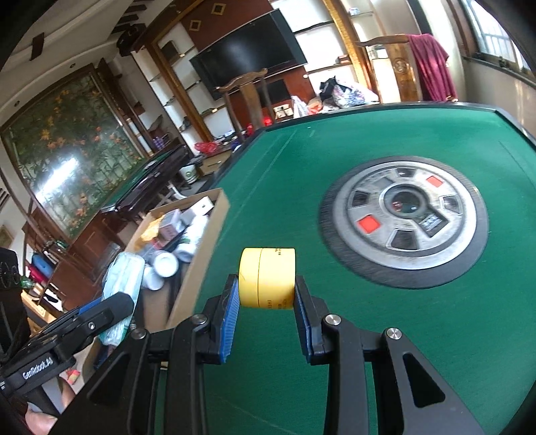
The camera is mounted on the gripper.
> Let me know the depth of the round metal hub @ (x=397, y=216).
20.5 cm
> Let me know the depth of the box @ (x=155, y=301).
26.5 cm
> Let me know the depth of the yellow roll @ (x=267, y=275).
11.1 cm
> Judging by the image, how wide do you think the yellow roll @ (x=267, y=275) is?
3.1 cm
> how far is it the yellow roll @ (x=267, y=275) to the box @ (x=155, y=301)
24.2 cm
